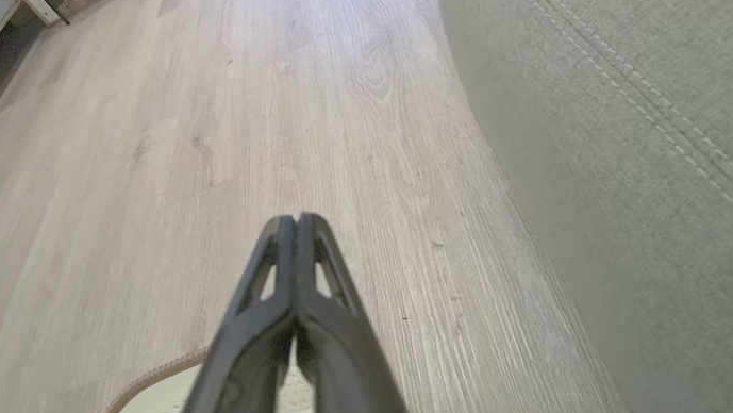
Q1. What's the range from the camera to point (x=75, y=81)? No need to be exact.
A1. roughly 159 cm

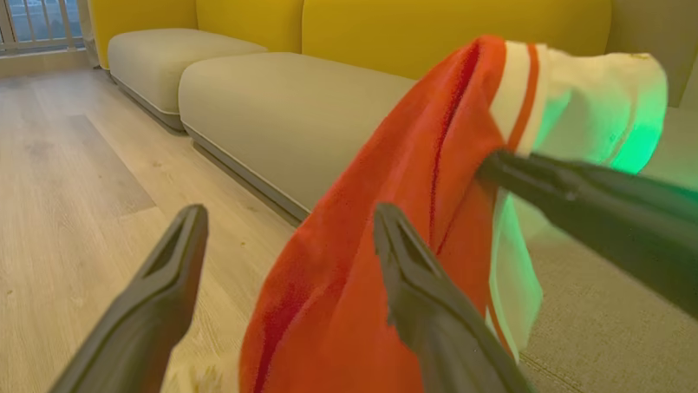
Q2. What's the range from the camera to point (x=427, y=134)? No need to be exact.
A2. roughly 16 cm

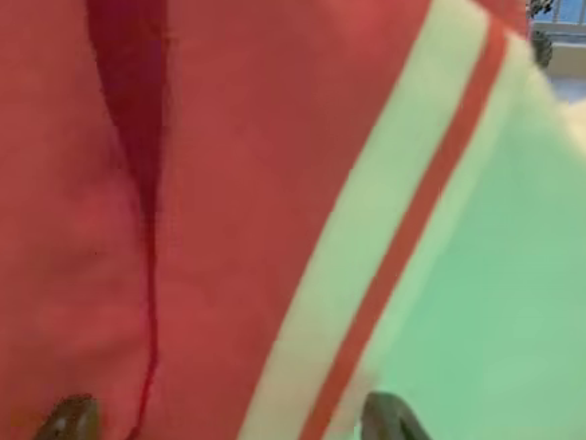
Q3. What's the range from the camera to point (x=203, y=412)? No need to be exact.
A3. roughly 12 cm

